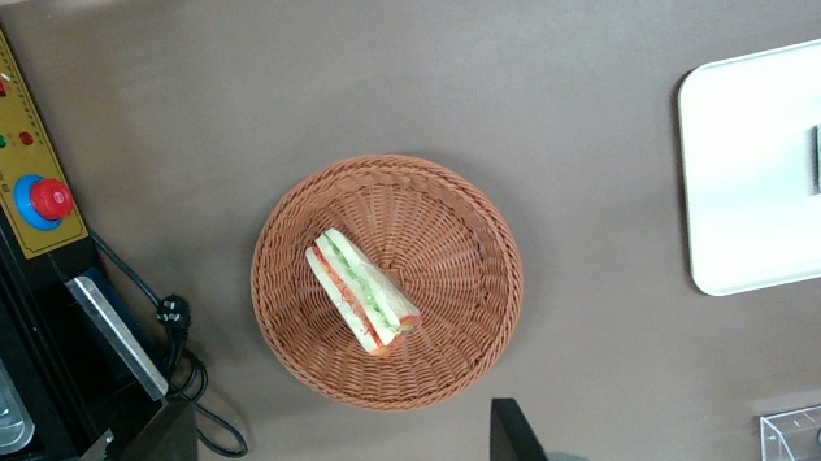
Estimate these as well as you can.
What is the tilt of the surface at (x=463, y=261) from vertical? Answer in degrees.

90 degrees

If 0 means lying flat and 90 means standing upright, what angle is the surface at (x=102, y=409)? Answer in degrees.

88 degrees

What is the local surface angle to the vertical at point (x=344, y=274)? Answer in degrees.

44 degrees

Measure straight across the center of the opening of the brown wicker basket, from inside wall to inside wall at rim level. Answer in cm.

27.4 centimetres

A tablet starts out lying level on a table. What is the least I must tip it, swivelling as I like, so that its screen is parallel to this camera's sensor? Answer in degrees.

14 degrees

